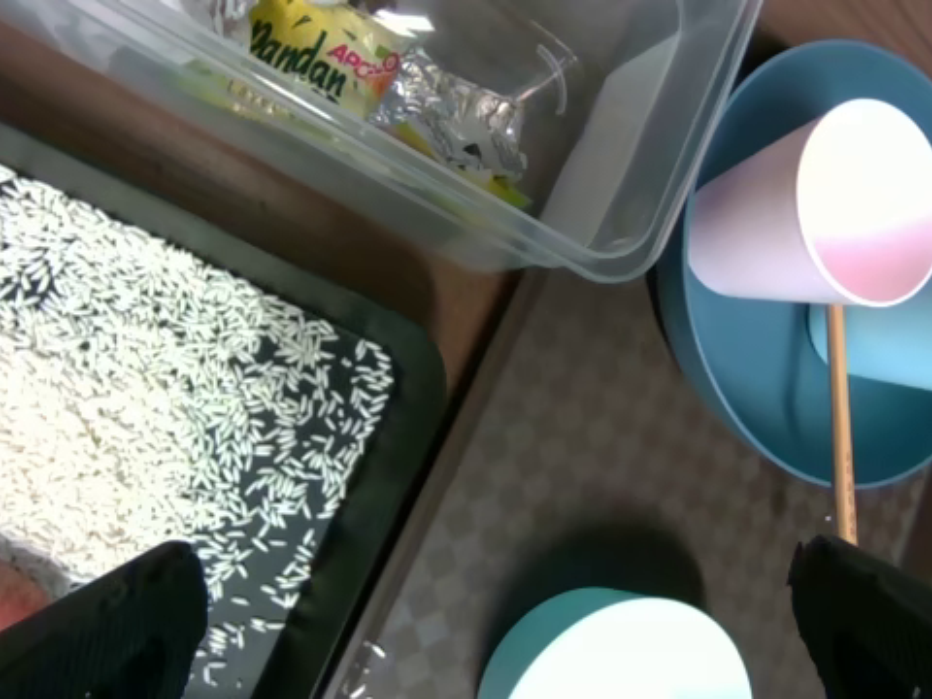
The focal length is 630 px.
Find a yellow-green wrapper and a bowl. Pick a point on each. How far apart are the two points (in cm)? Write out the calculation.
Yellow-green wrapper: at (325, 68), depth ~ 23.4 cm
Bowl: at (626, 651), depth ~ 24.4 cm
Difference in the image plane ~ 25.0 cm
Depth difference = 24.4 - 23.4 = 1.0 cm
Total distance = sqrt(difference in the image plane**2 + depth difference**2) = sqrt(25.0**2 + 1.0**2) = 25.0 cm
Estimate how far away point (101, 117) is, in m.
0.22
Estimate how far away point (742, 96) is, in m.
0.27
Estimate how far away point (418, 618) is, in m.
0.26
